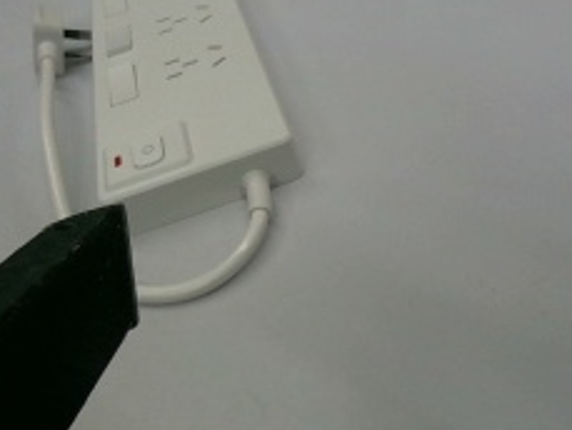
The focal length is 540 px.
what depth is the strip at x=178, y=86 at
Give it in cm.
26.7 cm.
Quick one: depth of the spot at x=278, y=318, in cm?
20.6 cm.
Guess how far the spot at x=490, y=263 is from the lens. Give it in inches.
7.9 in.
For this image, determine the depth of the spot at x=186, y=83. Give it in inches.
10.5 in.
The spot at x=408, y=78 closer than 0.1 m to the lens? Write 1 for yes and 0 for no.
0
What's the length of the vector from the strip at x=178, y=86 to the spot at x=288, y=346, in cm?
14.0 cm.
